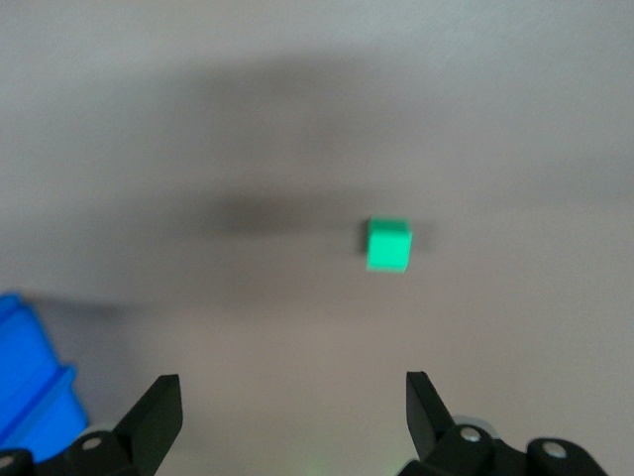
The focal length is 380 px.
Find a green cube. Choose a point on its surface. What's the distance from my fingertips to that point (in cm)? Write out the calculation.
Where the fingertips would meet: at (294, 379), depth ≈ 16.4 cm
Green cube: at (388, 233), depth ≈ 34.2 cm
Forward = object depth − fingertip depth = 34.2 − 16.4 = 17.8 cm
Right of the fingertips ≈ 7.2 cm
Down from the fingertips ≈ -6.5 cm
Straight-line distance = √(forward² + right² + down²) = √(17.8² + 7.2² + (-6.5)²) = 20.3 cm
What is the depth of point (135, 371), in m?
0.49
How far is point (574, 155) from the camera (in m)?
0.32
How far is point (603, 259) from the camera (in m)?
0.36
